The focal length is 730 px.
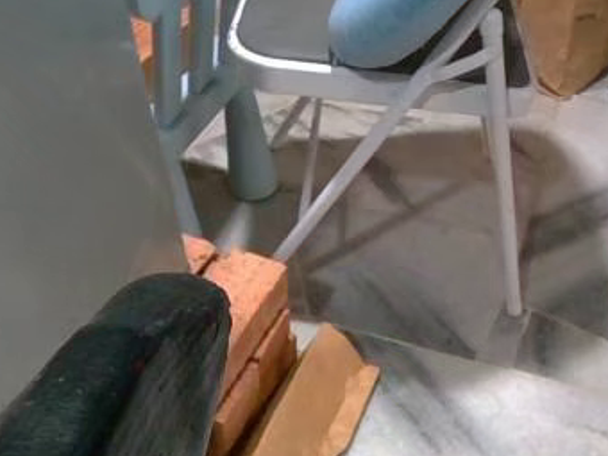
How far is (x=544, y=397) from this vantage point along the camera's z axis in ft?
3.083

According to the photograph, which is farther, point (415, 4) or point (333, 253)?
point (333, 253)

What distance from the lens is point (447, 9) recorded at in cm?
70.2

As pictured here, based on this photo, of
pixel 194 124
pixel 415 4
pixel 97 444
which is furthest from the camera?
pixel 194 124

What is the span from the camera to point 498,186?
0.885 m

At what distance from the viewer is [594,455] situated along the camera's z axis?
876mm

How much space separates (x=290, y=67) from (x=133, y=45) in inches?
8.77

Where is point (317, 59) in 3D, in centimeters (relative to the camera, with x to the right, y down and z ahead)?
(1.8, -18.9, 82.9)

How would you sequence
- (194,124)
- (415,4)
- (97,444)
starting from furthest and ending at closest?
(194,124)
(415,4)
(97,444)

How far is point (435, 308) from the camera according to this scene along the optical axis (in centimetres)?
106.1

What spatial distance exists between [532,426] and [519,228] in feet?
1.242

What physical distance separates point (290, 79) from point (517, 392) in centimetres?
51.2

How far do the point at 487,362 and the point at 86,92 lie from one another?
65.3cm

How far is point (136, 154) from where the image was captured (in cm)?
68.2

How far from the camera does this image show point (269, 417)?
862mm

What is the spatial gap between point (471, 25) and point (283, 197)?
559 mm

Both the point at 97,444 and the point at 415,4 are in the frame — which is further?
the point at 415,4

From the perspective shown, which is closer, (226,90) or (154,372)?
(154,372)

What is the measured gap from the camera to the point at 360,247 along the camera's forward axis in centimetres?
115.9

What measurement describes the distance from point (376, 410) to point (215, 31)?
53.5 cm

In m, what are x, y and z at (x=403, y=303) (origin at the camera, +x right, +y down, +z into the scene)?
(0.151, 0.115, 1.069)

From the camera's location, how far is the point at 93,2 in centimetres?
58.3

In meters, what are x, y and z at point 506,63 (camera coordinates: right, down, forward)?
(0.247, -0.199, 0.856)
